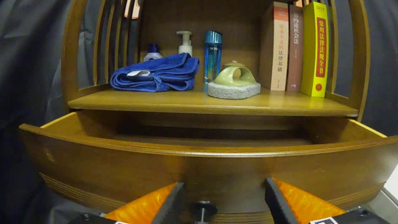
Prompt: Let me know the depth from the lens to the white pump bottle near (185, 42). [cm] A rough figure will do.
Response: Around 55 cm.

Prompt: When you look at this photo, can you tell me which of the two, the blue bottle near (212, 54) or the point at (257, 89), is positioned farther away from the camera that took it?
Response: The blue bottle near (212, 54) is further.

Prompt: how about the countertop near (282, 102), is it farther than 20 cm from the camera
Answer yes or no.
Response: Yes.

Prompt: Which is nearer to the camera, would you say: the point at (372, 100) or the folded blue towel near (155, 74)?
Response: The folded blue towel near (155, 74) is the nearer one.

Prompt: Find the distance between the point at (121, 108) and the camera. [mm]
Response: Around 271 mm.

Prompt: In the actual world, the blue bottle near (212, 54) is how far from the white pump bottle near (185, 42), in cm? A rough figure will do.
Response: Close to 11 cm.

